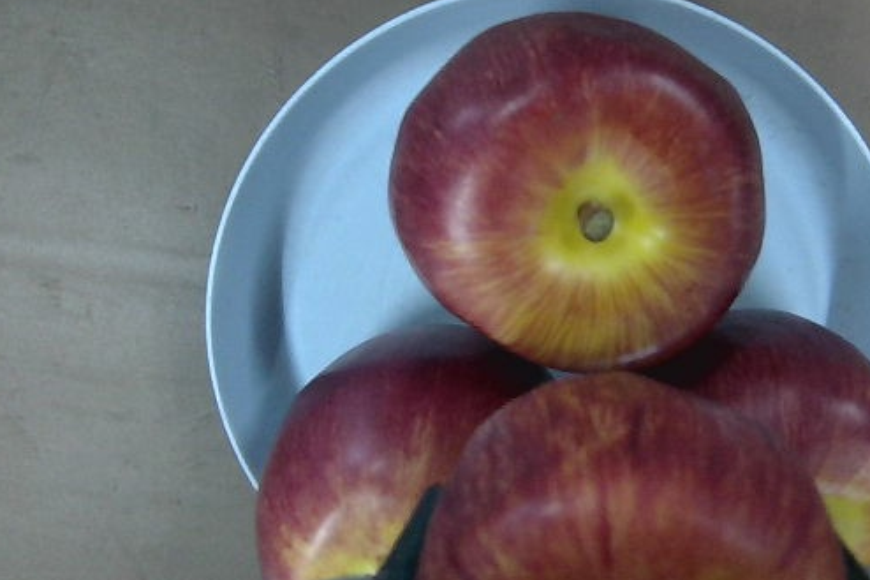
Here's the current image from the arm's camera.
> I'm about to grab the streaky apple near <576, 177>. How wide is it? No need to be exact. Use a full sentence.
The streaky apple near <576, 177> is approximately 3 inches in width.
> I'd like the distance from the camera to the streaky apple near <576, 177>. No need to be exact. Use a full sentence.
The depth at the streaky apple near <576, 177> is 6 inches.
